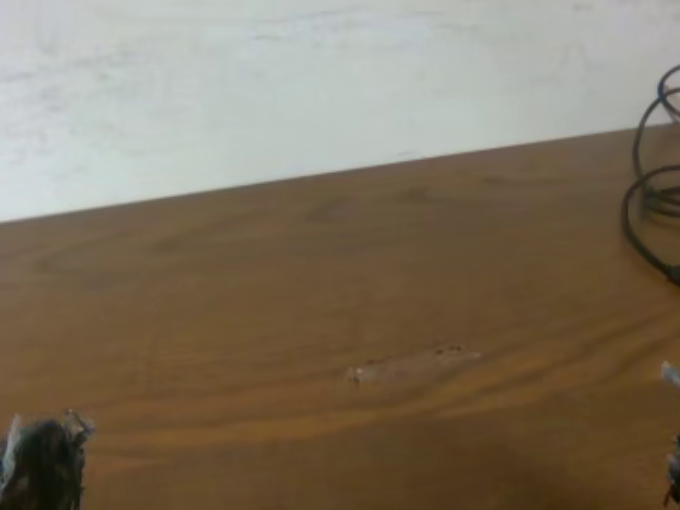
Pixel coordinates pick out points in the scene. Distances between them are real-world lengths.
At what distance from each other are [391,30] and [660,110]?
0.982ft

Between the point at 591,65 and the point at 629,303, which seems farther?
the point at 591,65

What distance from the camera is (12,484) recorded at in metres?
0.08

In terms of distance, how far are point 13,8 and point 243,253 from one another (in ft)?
0.97

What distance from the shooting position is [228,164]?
61.1 centimetres

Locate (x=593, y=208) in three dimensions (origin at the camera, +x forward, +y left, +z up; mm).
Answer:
(493, -212, 39)

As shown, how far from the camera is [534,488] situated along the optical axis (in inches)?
11.01

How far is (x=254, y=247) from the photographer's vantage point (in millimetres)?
511

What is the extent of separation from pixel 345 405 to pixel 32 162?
1.417 ft

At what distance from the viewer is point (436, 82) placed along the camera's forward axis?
0.58 metres

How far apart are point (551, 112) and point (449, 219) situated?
0.647 ft

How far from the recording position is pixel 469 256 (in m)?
0.46

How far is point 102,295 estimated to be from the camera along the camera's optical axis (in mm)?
478

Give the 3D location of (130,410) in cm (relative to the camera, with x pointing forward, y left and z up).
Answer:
(36.2, 12.4, -9.3)

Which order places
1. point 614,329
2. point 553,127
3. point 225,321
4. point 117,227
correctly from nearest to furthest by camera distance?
point 614,329 < point 225,321 < point 117,227 < point 553,127

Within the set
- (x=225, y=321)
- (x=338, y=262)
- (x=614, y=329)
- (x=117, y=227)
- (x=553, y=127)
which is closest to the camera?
(x=614, y=329)

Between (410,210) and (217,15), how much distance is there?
0.25m

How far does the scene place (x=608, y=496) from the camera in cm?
27.1

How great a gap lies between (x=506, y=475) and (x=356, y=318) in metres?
0.15

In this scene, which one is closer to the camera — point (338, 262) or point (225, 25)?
point (338, 262)

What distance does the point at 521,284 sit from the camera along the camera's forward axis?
1.370 ft

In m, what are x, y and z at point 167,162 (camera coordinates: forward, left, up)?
(0.605, 0.171, 0.093)

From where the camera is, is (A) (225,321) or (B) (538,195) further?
(B) (538,195)
